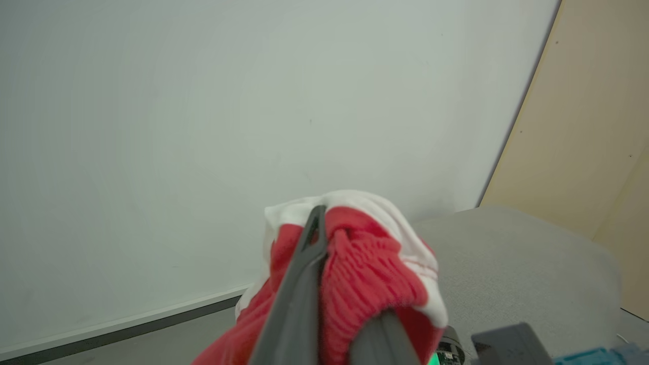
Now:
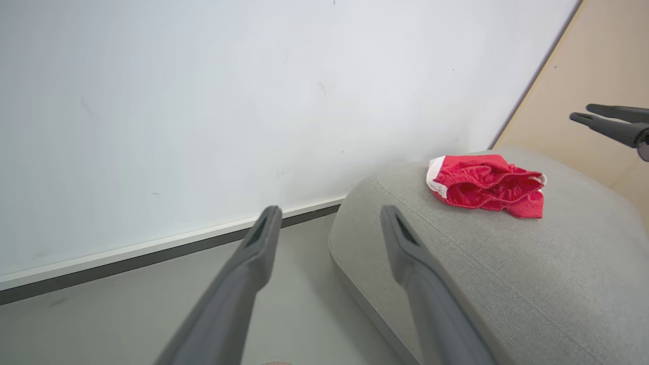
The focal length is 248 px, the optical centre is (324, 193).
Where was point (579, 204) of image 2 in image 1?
[529, 259]
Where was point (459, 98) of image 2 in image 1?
[431, 168]
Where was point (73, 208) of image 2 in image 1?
[113, 280]
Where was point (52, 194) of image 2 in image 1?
[100, 270]
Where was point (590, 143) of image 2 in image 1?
[565, 196]
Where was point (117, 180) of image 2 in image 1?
[148, 257]
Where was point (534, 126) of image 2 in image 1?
[512, 184]
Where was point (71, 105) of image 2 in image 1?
[124, 207]
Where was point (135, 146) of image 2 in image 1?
[163, 232]
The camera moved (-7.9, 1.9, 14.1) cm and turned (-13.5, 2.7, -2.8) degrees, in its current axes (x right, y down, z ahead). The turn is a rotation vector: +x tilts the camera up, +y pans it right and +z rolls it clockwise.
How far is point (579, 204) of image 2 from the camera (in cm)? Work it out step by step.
Same point in image 1: (529, 259)
Lens distortion: too large to triangulate
Depth ~ 52.5 cm
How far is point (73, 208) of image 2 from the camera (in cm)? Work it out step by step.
Same point in image 1: (113, 280)
Lens distortion: too large to triangulate
Depth ~ 41.5 cm
